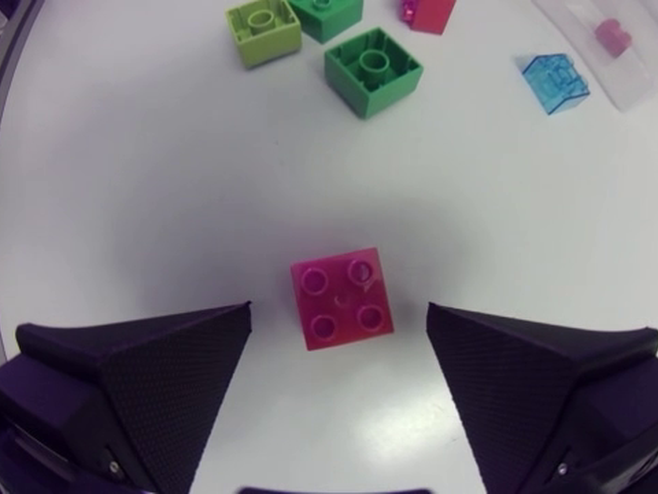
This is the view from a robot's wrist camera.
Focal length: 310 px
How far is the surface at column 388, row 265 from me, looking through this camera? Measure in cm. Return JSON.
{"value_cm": 12.8}
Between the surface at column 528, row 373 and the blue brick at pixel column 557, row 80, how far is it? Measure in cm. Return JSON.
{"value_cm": 16.2}
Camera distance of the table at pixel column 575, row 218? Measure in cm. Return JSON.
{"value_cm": 13.0}
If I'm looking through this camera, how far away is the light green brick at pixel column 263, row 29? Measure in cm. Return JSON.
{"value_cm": 12.4}
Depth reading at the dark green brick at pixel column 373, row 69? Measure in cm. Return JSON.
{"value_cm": 12.6}
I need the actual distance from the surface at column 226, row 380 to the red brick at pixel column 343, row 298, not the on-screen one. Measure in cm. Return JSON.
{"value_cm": 4.9}
